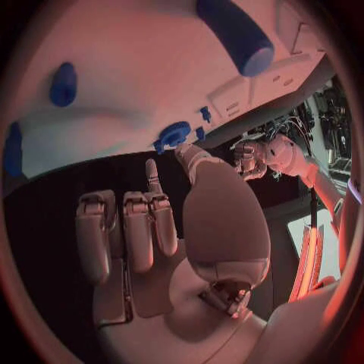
> From the camera's point of view, is the blue gear at [175, 135] or the point at [155, 115] farther away?
The blue gear at [175, 135]
> Can you tell how far the point at [175, 121] is from the camera?
15.2 centimetres
> Say whether the point at [142, 148] sits closer to the lens than the point at [109, 116] does.
No
> Give the 3D distance separating the point at [142, 97] and the blue gear at [175, 135].
10.2 centimetres
> What distance is the point at [159, 77] from the camera at?
6.2 centimetres
